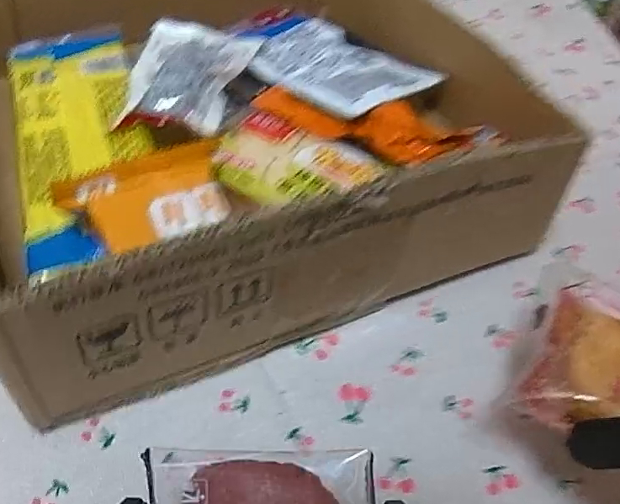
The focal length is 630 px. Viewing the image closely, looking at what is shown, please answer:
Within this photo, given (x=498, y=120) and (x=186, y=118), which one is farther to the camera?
(x=498, y=120)

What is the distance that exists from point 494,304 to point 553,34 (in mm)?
315

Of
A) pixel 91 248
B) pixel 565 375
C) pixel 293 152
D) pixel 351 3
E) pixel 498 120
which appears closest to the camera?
pixel 565 375

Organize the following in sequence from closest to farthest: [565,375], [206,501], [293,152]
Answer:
[206,501] < [565,375] < [293,152]

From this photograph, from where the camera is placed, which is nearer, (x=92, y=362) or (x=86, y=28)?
(x=92, y=362)

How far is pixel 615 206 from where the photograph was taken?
1.128 ft

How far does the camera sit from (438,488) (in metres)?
0.216

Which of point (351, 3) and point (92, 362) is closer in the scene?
point (92, 362)

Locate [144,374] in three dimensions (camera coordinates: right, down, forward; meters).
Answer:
(-0.059, 0.043, 0.216)

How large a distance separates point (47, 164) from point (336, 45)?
172 millimetres

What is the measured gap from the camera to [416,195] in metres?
0.216

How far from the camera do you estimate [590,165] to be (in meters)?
0.367

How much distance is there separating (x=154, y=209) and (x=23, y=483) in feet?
0.366

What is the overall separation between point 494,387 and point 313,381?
3.02 inches

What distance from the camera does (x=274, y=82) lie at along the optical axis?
0.313 m

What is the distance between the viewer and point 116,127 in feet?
0.916

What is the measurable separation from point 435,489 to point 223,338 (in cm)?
9.6

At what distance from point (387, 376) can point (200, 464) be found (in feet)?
0.384

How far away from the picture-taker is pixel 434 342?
0.261 metres

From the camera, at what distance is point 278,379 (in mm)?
240

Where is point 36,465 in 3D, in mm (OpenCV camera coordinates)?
(-100, 76, 203)

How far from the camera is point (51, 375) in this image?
7.41 inches

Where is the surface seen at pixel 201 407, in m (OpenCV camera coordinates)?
(-0.041, 0.058, 0.227)
